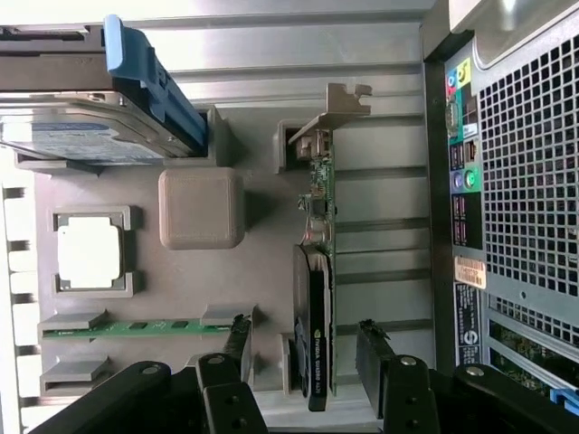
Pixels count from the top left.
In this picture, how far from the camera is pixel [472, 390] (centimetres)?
8.9
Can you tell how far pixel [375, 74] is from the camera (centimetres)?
26.8
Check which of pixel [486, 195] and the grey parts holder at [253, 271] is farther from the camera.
grey parts holder at [253, 271]
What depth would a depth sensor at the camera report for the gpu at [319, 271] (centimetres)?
18.9
